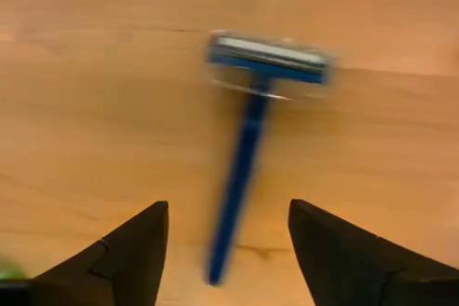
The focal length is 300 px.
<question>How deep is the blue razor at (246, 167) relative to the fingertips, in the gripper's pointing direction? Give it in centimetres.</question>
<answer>2.4 centimetres.</answer>
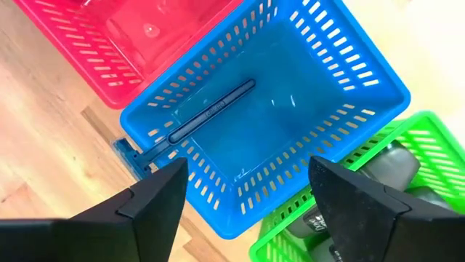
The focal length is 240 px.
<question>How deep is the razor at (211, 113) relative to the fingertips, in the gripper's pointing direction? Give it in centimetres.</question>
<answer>7.0 centimetres.</answer>
